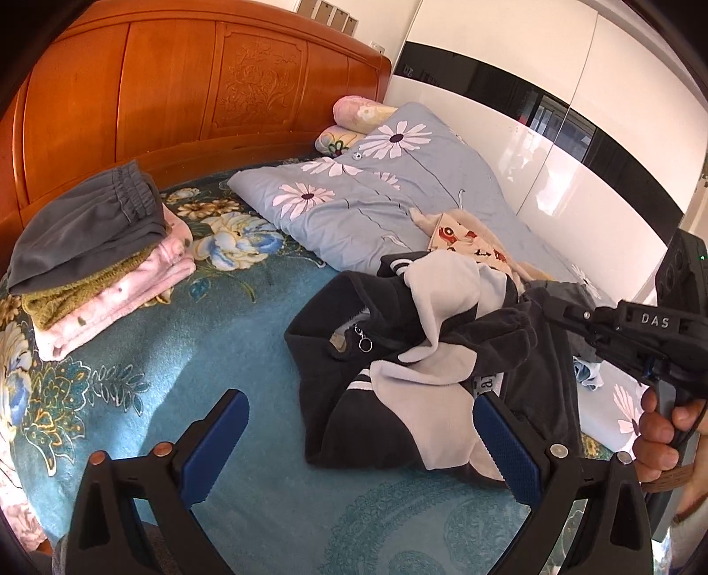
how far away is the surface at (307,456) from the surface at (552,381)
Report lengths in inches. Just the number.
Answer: 15.4
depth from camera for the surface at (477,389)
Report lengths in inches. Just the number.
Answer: 13.7
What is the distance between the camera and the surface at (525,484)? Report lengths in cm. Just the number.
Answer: 6.1
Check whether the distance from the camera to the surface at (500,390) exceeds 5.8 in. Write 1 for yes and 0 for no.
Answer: 1
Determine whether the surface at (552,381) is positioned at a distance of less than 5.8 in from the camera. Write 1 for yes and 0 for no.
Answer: 0
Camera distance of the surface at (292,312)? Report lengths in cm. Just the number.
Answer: 40.1
